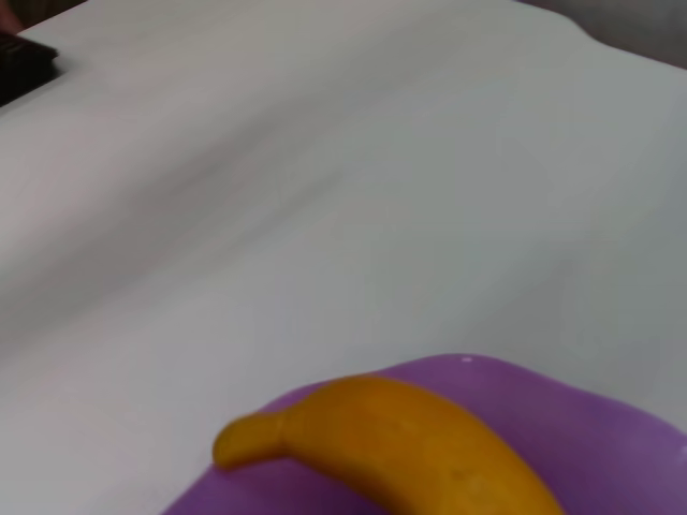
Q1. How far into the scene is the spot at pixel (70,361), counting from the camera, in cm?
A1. 31.9 cm

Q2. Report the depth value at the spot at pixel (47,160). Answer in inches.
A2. 17.1 in

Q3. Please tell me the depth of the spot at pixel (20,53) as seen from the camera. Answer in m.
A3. 0.498 m

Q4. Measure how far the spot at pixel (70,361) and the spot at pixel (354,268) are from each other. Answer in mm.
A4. 147 mm

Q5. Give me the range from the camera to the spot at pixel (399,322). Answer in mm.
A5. 315 mm

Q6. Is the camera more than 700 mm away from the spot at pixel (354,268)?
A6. nope

